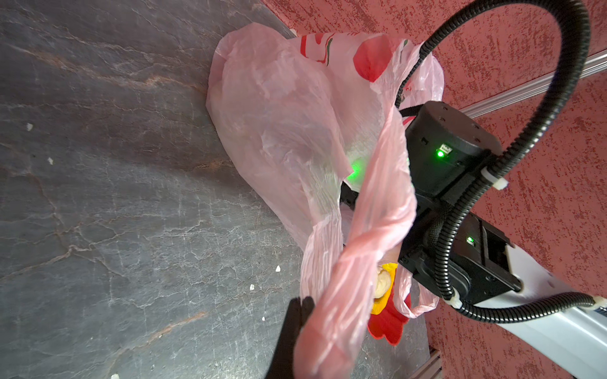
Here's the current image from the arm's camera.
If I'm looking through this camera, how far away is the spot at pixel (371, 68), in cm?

19 centimeters.

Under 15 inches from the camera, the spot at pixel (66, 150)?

Yes.

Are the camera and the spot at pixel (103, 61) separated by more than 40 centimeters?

No.

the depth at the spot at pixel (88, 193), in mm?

196 millimeters.

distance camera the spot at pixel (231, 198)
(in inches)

12 inches.

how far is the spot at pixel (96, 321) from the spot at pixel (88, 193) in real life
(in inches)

4 inches.

